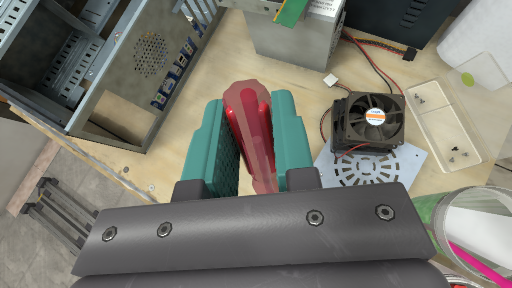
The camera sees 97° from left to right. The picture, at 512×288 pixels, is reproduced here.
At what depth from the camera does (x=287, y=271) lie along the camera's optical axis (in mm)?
54

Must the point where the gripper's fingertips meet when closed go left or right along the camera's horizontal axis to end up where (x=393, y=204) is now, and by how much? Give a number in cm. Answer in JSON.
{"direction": "right", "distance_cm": 3.7}

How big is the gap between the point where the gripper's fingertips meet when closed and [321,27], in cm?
27.3

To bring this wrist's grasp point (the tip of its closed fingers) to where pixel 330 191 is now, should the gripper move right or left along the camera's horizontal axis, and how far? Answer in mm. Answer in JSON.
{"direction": "right", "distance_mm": 23}

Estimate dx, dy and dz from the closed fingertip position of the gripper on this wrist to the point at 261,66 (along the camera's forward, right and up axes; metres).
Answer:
(0.347, 0.013, 0.150)

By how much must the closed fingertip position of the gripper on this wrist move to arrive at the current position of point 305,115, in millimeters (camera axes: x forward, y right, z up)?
(307, 97, 42)

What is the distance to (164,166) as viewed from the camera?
47.4 centimetres

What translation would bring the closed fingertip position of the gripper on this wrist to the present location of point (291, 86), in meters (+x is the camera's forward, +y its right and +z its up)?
(0.325, 0.073, 0.102)

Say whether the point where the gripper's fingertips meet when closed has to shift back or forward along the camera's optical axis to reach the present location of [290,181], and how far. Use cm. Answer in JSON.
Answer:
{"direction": "back", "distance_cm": 5.5}

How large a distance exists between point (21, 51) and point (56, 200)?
4.860 feet

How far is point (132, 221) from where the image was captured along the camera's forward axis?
0.230 feet

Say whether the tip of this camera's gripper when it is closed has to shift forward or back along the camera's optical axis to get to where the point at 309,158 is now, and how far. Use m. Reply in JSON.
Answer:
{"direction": "back", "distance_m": 0.048}

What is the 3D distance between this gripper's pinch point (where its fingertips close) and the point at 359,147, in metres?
0.296

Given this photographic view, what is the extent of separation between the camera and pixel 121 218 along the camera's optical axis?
0.235ft

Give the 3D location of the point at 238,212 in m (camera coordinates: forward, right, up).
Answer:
(0.066, -0.005, -0.020)

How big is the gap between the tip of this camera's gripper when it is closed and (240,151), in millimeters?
19

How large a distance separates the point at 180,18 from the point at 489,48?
497 mm

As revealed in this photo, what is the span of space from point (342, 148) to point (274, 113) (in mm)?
307

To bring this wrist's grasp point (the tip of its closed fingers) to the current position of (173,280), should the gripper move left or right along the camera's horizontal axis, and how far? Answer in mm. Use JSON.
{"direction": "left", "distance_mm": 19}

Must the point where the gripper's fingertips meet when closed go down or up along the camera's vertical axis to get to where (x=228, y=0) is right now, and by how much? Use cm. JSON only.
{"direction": "up", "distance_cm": 20.1}
